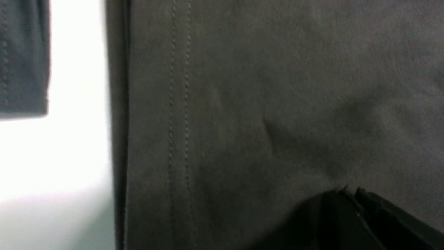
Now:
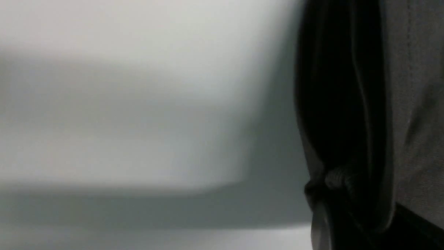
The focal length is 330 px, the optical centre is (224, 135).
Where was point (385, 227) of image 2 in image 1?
on the gripper
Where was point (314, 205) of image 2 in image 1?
on the gripper
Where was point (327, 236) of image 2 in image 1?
on the gripper
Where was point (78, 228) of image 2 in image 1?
out of view
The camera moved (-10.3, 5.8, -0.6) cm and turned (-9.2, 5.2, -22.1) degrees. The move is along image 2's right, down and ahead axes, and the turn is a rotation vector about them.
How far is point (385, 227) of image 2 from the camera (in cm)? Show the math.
Match in image 1: it moves with the camera, so can't triangulate
Depth by eye ~ 9.6 cm
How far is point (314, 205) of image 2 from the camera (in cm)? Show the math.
Match in image 1: it moves with the camera, so can't triangulate
Depth by eye ~ 11.9 cm
